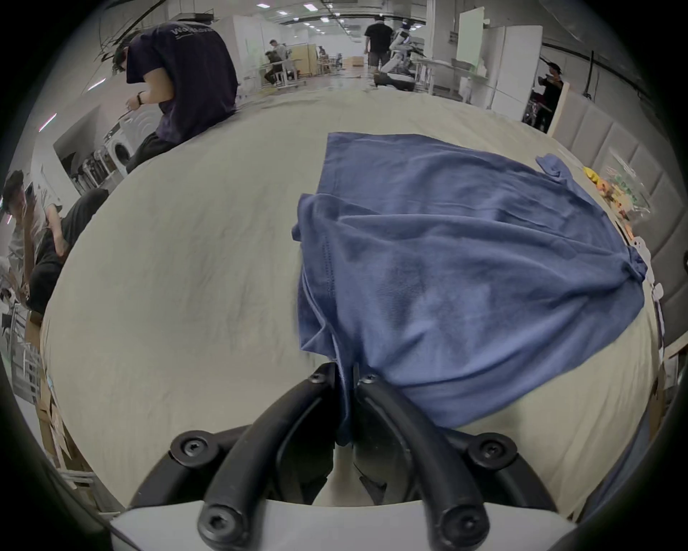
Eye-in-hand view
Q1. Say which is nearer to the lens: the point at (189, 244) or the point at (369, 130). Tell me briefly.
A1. The closer one is the point at (189, 244).

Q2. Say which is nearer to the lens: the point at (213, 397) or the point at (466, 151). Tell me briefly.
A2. The closer one is the point at (213, 397).

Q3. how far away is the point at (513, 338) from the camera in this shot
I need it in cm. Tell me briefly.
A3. Looks like 10.1cm.

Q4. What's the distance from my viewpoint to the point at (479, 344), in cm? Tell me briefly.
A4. It's roughly 10.4cm from the lens.

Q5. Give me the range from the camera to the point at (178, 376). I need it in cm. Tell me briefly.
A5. Maybe 10.2cm.

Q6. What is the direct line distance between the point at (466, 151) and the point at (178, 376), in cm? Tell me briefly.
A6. The distance is about 40.8cm.

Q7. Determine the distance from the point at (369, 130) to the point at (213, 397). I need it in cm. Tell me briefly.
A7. It's about 38.2cm.

